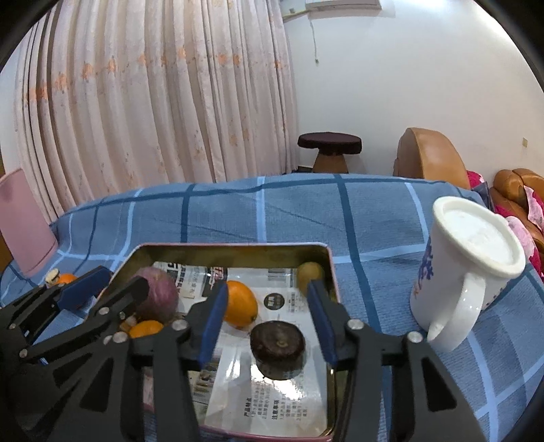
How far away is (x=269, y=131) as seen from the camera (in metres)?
1.883

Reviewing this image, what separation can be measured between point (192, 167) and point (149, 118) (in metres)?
0.471

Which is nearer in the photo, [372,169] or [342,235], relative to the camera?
[342,235]

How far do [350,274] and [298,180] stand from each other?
0.441ft

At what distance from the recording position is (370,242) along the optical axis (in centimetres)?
21.7

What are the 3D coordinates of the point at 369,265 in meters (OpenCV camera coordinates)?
(0.113, 0.035, 0.205)

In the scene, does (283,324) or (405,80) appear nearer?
(283,324)

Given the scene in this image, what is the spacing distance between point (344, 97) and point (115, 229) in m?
2.372

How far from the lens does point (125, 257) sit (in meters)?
0.252

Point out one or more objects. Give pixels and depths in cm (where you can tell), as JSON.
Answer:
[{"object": "dark brown round fruit", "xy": [276, 348], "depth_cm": 12.1}, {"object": "small tan fruit", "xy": [309, 272], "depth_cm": 17.3}, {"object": "white mug", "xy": [466, 265]}, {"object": "tin", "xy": [234, 250], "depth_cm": 19.5}]

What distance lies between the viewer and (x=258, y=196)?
0.259 m

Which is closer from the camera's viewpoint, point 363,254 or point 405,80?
point 363,254

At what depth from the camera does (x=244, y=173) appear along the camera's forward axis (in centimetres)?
175.6

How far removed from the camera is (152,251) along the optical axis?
20.4 centimetres

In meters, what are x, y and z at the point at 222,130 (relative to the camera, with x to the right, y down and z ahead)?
(-0.318, -0.761, 1.390)

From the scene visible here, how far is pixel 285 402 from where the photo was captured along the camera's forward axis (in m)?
0.106

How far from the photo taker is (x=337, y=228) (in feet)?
0.761

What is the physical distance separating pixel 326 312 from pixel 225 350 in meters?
0.101
